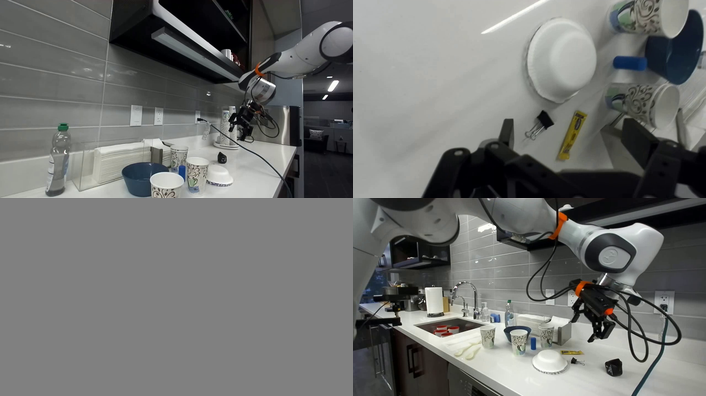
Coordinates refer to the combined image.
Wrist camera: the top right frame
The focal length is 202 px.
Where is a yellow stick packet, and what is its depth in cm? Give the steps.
Location: (570, 137)
Edge pixels: (561, 159), (582, 112)
Size in pixels = sqrt((582 - 561)^2 + (159 - 112)^2) = 51 px
Physical size: about 11.0 cm
Depth = focal length * physical size / size in pixels = 202 * 11.0 / 51 = 43.6 cm
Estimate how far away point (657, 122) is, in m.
0.368
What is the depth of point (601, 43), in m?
0.413
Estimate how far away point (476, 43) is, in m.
0.283
